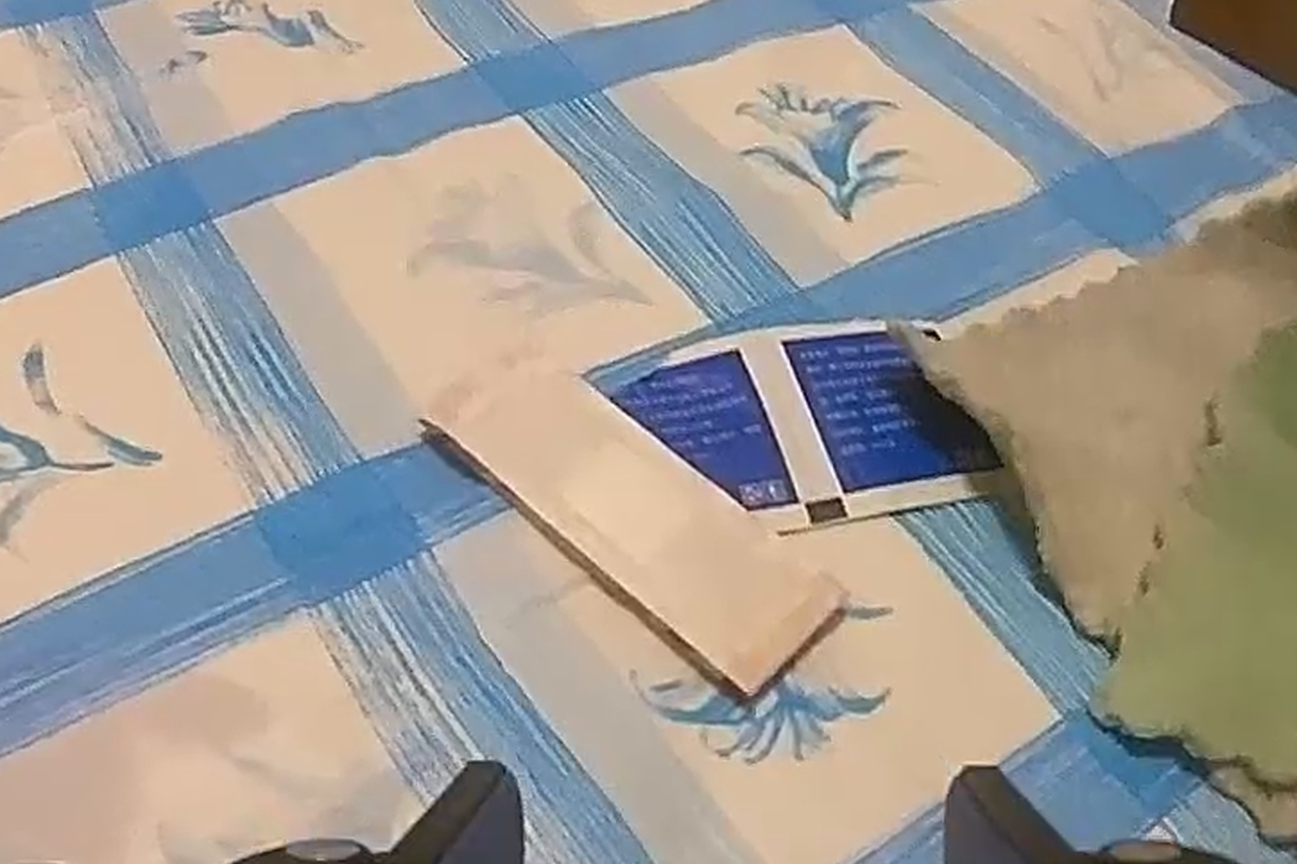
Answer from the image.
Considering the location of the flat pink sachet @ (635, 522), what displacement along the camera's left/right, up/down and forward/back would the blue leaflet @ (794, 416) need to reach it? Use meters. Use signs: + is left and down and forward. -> (0.032, 0.022, -0.026)
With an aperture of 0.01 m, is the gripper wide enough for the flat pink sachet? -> Nope.
